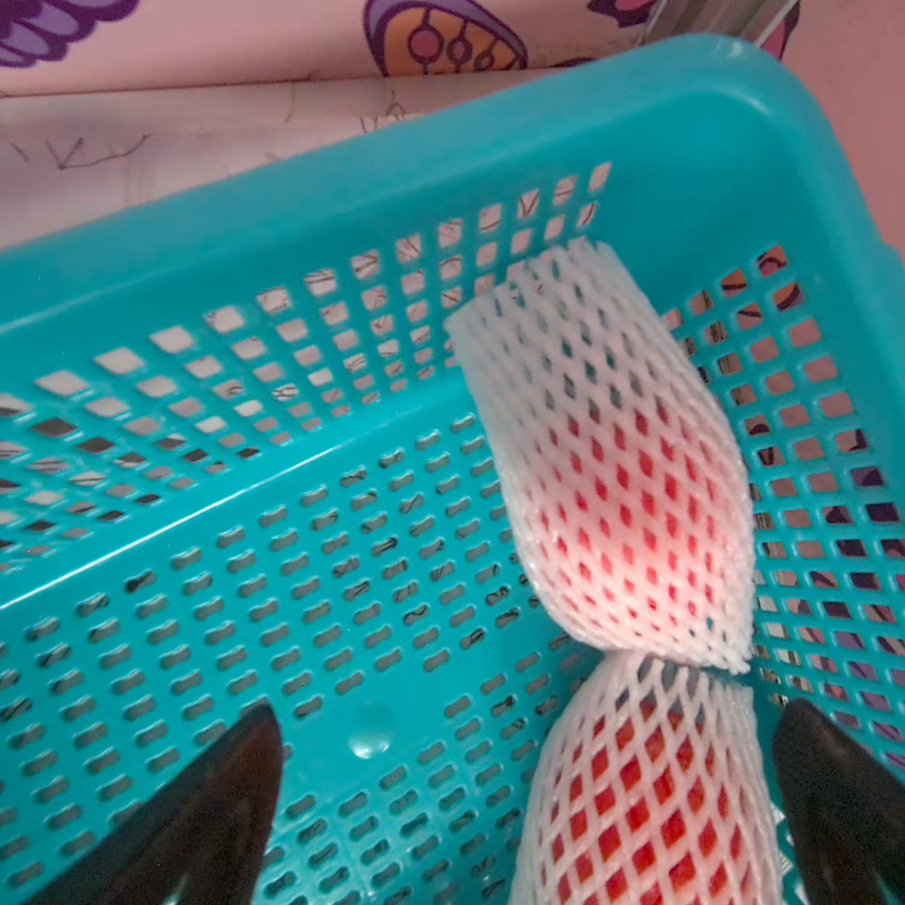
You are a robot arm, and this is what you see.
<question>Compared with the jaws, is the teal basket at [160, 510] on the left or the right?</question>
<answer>Left.</answer>
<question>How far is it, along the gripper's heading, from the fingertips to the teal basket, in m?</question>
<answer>Approximately 0.079 m.</answer>
